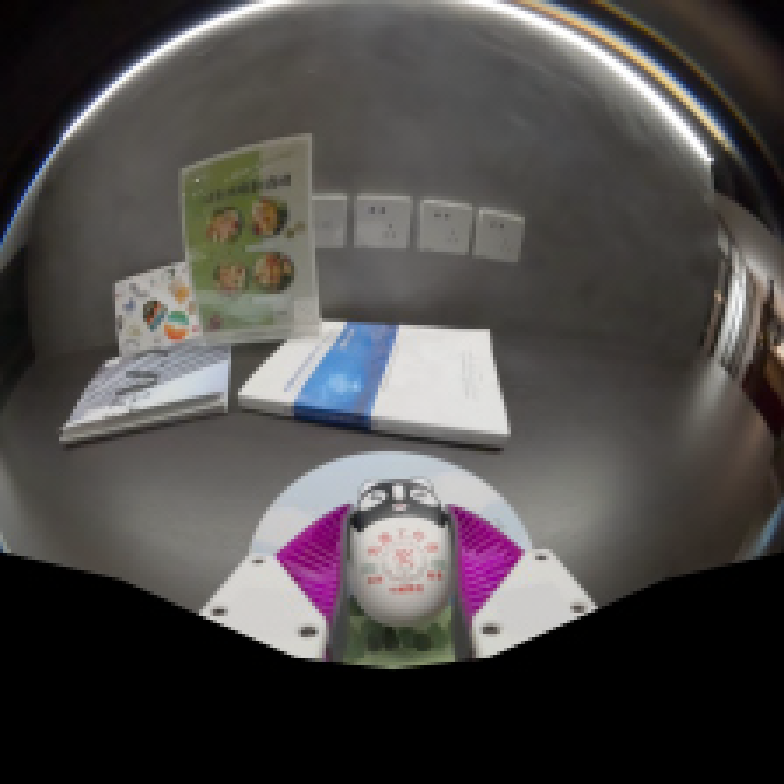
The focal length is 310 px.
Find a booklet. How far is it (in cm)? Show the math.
Location: (421, 383)
Edges: (254, 375), (499, 389)
Size in the image = sqrt((499 - 254)^2 + (389 - 375)^2) = 245 px
Real size: about 30.0 cm
Distance from the camera = focal length * real size / size in the image = 310 * 30.0 / 245 = 38.0 cm
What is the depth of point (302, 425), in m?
0.318
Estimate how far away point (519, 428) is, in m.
0.337
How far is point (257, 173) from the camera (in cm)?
30.8
